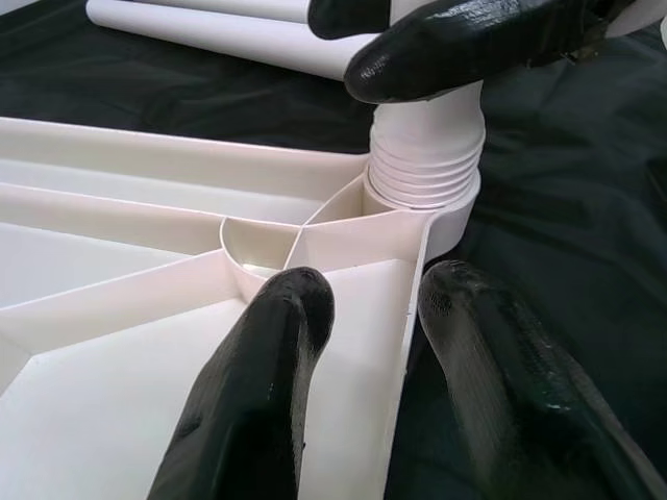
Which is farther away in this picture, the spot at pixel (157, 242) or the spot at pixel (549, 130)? the spot at pixel (549, 130)
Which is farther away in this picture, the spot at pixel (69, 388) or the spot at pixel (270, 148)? the spot at pixel (270, 148)
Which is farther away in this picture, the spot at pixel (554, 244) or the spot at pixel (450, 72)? the spot at pixel (554, 244)
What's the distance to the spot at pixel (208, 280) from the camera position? 170 millimetres
